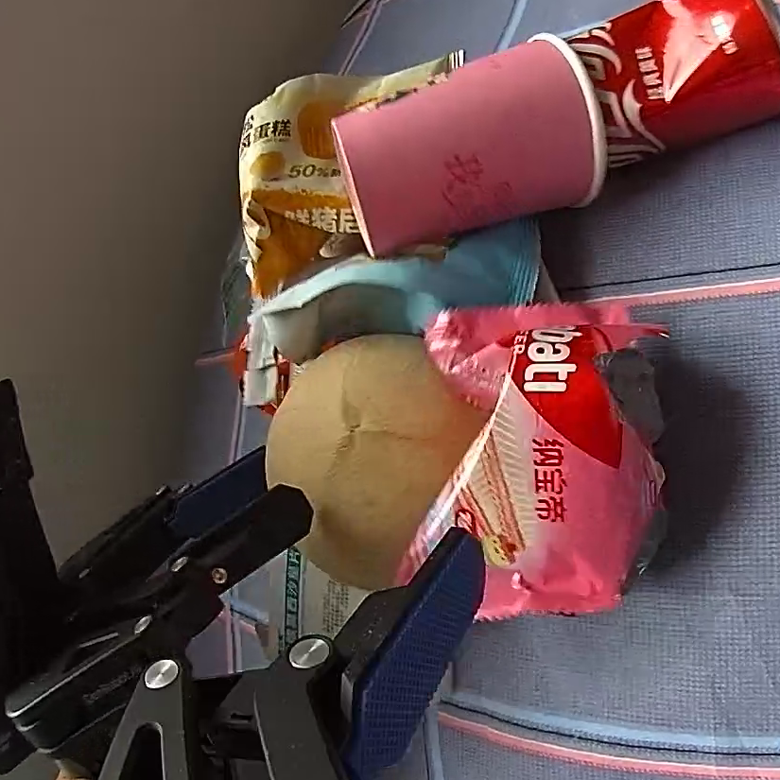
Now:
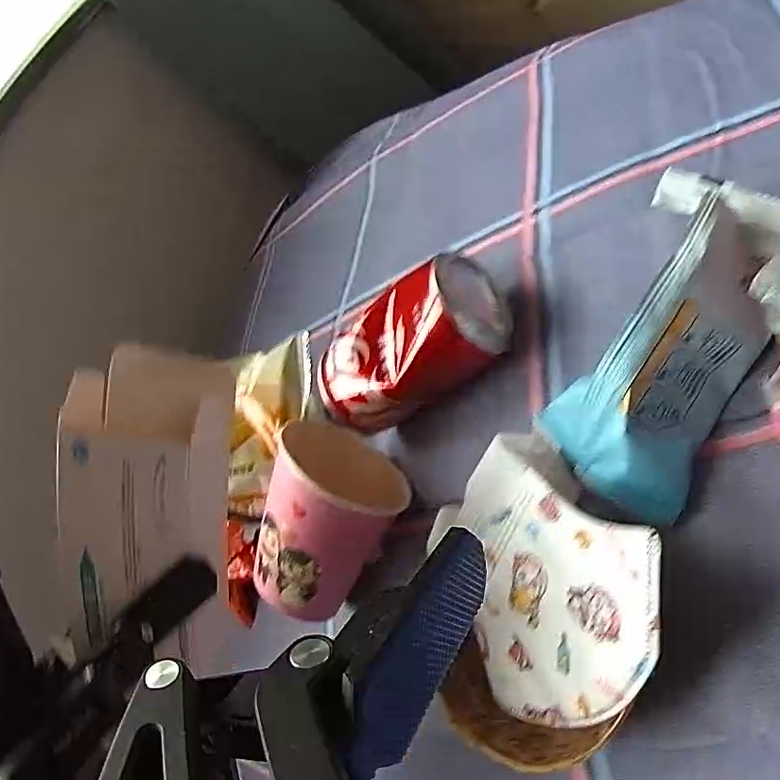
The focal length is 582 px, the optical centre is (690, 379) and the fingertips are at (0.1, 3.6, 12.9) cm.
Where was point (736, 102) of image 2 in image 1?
out of view
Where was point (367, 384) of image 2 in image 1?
[617, 97]
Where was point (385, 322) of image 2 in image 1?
[652, 31]
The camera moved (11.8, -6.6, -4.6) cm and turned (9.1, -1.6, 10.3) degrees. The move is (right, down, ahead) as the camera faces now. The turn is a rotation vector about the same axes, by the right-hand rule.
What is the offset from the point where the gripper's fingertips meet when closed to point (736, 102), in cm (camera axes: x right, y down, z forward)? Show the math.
Same point in image 1: out of view, so can't triangulate
Depth by eye ~ 27.8 cm
Right of the camera ~ 2.4 cm
Down from the camera ~ -14.4 cm
Offset = (right, down, depth) - fingertips = (2.4, -14.4, 27.8) - (0.1, 3.6, 12.9) = (2.3, -18.0, 14.9) cm
If I closed now, would that point be between the fingertips? no
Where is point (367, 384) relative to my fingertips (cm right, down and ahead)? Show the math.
Same point in image 1: (617, 97)
Lens distortion: too large to triangulate
Depth by eye ~ 24.5 cm
Right of the camera ~ -15.3 cm
Down from the camera ~ 0.2 cm
Offset = (right, down, depth) - fingertips = (-15.3, 0.2, 24.5) - (0.1, 3.6, 12.9) = (-15.4, -3.4, 11.6) cm
If I closed now, would that point be between the fingertips? no
